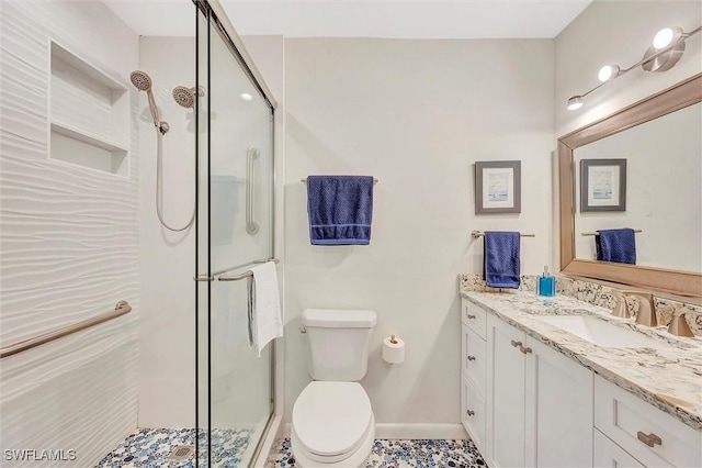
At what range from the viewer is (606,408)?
0.76 meters

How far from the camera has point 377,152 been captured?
1678mm

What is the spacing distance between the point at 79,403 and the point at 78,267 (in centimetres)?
66

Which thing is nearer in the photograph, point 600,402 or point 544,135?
point 600,402

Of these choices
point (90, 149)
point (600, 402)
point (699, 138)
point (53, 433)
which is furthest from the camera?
point (90, 149)

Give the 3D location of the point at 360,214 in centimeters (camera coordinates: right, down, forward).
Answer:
(5, -11, 158)

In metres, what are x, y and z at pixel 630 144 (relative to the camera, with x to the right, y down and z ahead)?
(1.29, -0.41, 1.26)

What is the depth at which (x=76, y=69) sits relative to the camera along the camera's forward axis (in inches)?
54.3

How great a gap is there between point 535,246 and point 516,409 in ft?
3.15

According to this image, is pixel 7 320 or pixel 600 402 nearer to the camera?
pixel 600 402

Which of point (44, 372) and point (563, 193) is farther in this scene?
point (563, 193)

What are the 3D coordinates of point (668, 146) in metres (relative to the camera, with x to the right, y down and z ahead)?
(1.29, -0.36, 1.11)

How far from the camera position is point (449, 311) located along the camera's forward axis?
1679 millimetres

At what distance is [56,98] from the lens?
1283mm

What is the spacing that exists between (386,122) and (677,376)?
61.7 inches

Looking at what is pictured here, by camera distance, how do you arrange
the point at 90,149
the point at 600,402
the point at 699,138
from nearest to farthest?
the point at 600,402
the point at 699,138
the point at 90,149

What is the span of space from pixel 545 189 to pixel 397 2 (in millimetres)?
1362

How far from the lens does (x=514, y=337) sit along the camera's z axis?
3.75 ft

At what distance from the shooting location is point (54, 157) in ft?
4.17

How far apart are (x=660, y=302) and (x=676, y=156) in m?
0.59

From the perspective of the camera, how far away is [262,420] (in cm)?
144

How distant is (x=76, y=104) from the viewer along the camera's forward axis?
1.37 metres

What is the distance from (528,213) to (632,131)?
59 centimetres
